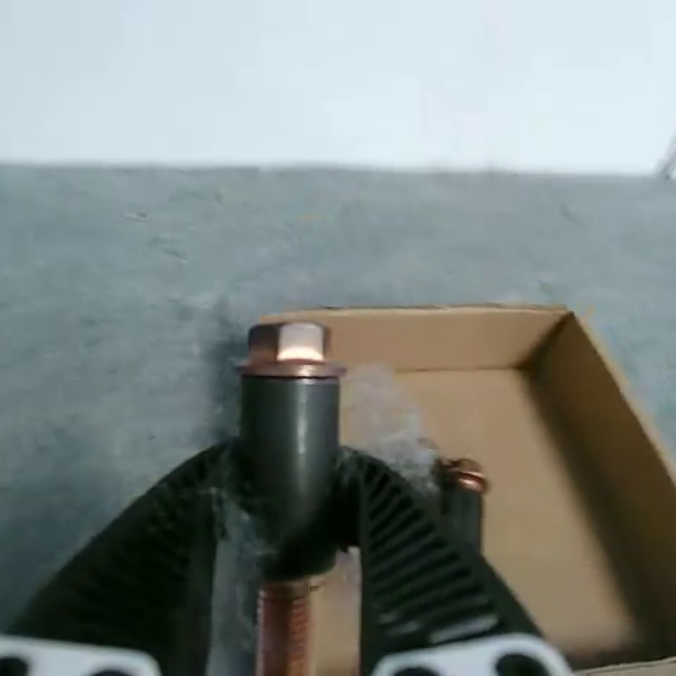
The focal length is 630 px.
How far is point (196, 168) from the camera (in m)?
0.456
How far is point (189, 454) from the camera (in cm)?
27.7
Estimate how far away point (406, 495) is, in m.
0.109
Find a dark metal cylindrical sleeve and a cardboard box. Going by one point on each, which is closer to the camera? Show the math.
Dark metal cylindrical sleeve: at (290, 414), depth ≈ 11.1 cm
Cardboard box: at (600, 538), depth ≈ 27.3 cm
Comparison: 11.1 < 27.3
Closer: dark metal cylindrical sleeve
